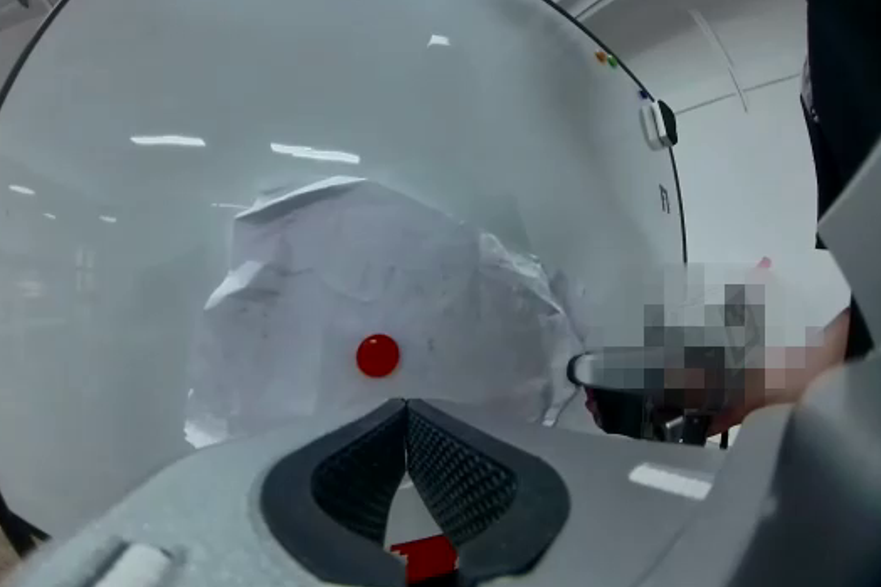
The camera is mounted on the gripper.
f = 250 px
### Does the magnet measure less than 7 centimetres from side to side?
Yes.

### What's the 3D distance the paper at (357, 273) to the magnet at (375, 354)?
5.9 centimetres.

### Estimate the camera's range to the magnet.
17.7 centimetres.

